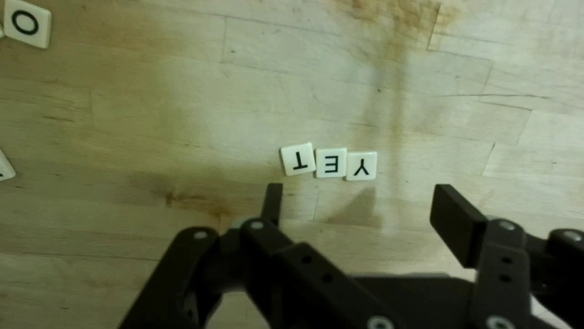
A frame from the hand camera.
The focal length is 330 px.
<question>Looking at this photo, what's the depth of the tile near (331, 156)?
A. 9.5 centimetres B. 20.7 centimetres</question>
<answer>B.</answer>
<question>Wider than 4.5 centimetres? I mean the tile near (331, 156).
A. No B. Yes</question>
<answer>A.</answer>
